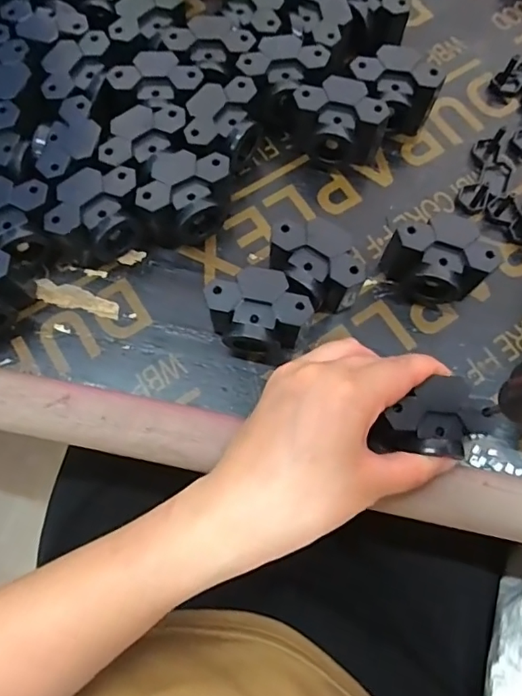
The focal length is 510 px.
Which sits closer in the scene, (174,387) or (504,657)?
(174,387)

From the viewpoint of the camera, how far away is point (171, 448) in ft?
0.92

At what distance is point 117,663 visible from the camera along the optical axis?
0.29 m

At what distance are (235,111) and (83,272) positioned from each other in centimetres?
13.6

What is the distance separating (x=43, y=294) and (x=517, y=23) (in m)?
0.39

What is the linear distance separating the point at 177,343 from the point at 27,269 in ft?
0.34

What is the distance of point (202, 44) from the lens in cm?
32.5

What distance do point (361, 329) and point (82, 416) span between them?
0.554 feet

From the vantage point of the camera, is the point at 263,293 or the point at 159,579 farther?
the point at 263,293

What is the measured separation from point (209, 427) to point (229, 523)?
7.2 cm

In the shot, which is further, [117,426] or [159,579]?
[117,426]

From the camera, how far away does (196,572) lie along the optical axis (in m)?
0.23

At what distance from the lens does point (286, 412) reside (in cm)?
23.3

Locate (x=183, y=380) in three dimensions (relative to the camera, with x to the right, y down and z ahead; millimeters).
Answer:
(-45, 19, 300)

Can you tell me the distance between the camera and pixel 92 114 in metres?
0.30

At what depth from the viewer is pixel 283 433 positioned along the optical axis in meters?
0.23

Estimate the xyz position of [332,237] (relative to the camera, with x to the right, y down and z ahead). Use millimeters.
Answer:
(39, -61, 281)

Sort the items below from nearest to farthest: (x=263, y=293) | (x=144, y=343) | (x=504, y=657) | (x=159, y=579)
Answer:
(x=159, y=579) < (x=263, y=293) < (x=144, y=343) < (x=504, y=657)

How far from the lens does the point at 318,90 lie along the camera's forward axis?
12.32 inches

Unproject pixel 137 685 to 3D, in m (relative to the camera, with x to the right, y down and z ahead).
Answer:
(-0.069, 0.189, 0.288)

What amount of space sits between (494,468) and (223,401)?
6.17 inches

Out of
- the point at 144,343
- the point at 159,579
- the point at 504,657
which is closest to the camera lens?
the point at 159,579

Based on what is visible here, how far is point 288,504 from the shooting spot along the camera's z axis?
8.81 inches
